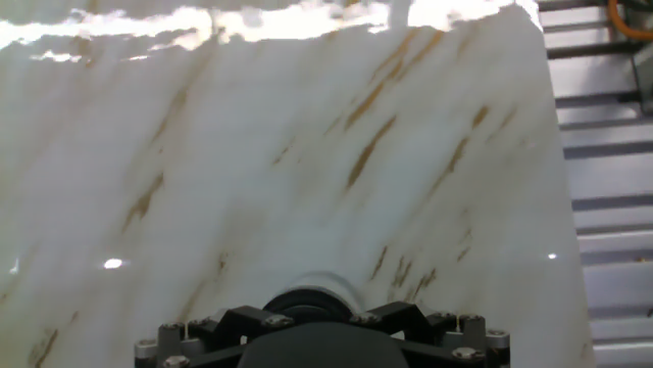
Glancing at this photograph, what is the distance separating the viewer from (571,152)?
357mm

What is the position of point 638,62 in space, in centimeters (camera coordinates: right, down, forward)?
(23.8, -9.0, 35.6)

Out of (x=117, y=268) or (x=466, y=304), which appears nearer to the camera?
(x=466, y=304)

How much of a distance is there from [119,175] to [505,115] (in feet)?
1.031

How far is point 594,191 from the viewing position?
35.3 cm

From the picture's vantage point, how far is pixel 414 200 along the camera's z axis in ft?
1.182

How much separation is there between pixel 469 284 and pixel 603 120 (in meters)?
0.164

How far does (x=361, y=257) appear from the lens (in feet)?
1.174

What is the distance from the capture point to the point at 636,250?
0.346 meters

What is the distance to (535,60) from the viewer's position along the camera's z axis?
36.6cm

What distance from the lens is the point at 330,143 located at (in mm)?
371

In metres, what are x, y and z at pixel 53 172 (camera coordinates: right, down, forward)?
(-0.229, -0.006, 0.385)

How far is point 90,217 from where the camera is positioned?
14.86 inches

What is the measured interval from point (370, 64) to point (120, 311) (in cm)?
28.0

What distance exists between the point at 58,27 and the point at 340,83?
9.86 inches

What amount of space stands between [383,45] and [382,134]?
0.074m

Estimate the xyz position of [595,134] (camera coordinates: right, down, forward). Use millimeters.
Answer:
(205, -35, 358)

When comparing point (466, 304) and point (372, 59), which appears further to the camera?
point (372, 59)

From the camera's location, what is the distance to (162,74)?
388 millimetres

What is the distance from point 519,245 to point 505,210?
2.9 cm
